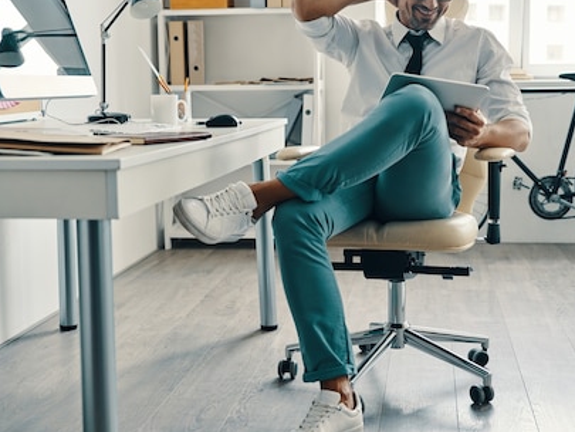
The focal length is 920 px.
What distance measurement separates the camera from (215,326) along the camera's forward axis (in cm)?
284

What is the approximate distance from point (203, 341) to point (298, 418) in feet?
2.24

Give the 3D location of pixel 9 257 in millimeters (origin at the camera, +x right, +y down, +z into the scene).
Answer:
(-813, 122, 2735)

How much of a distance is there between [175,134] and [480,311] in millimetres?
1498

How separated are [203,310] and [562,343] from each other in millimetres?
1152

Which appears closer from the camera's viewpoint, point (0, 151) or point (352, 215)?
point (0, 151)

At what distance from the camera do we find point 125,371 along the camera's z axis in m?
2.42

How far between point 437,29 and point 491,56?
0.16 meters

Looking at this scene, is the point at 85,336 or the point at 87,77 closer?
the point at 85,336

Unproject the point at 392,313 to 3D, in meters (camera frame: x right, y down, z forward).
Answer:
(0.26, 0.24, 2.26)

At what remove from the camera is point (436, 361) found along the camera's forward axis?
2.45 m

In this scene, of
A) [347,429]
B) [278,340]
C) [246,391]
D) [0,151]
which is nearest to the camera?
[0,151]

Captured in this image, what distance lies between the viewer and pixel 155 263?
3840 millimetres

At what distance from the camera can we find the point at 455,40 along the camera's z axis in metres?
2.43

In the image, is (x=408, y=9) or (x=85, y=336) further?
(x=408, y=9)

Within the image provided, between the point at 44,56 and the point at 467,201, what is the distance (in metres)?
1.10

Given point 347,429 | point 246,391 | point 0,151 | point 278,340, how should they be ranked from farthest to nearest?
point 278,340
point 246,391
point 347,429
point 0,151

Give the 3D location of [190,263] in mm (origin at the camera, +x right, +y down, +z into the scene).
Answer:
(-398, 196, 3825)

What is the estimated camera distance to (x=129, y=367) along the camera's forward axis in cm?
245

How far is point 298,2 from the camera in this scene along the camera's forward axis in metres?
2.40

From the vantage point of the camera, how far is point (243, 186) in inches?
74.1

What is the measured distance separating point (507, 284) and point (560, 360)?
0.95 metres

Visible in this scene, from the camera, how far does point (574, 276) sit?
138 inches
